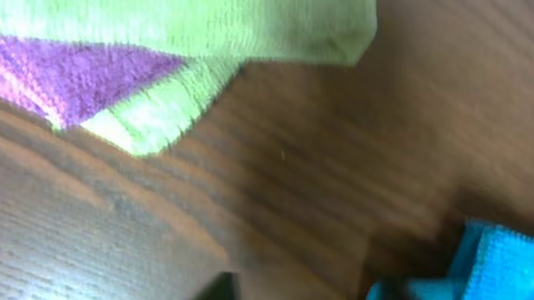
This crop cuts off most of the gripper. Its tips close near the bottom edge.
| horizontal and vertical gripper correction for the purple cloth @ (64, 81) (cm; count right and down as positive) | [-8.5, -3.6] |
